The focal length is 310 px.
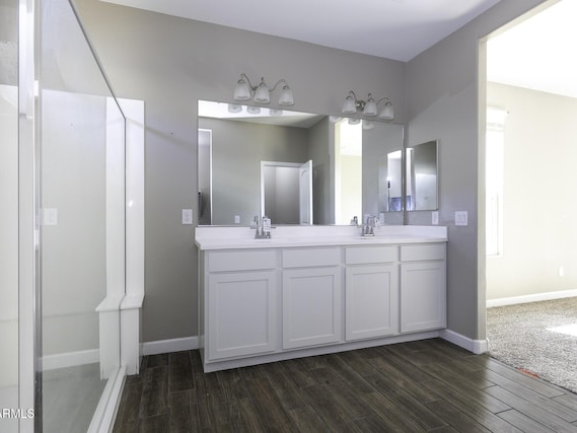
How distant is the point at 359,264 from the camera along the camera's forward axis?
2.34 metres

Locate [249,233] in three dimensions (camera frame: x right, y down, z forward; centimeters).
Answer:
(-32, 14, 255)

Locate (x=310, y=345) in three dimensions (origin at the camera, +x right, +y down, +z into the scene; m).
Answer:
(0.16, 0.92, 2.20)

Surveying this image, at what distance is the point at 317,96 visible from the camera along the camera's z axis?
2794 mm

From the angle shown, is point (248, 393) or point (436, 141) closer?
point (248, 393)

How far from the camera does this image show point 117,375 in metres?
1.81

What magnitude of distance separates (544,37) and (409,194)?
1.69 m

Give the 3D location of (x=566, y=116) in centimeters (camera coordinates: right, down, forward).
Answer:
(350, -127, 389)

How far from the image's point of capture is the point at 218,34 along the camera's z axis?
248cm

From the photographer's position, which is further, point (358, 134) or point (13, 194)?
point (358, 134)

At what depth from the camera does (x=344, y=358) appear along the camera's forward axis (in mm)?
2242

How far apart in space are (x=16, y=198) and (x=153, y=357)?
1.84m

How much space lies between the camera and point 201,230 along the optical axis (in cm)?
241

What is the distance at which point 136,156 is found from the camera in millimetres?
2246

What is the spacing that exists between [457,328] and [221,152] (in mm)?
2401

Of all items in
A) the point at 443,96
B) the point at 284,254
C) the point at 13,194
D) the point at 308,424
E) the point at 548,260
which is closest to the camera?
the point at 13,194

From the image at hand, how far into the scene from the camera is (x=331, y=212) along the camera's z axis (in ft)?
9.21

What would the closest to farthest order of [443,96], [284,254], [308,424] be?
1. [308,424]
2. [284,254]
3. [443,96]

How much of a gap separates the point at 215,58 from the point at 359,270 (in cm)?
203

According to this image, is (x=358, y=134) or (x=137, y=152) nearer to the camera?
(x=137, y=152)

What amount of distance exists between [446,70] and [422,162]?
2.60ft

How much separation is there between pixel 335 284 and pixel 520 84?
3383mm

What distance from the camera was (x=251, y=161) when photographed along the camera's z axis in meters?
2.59
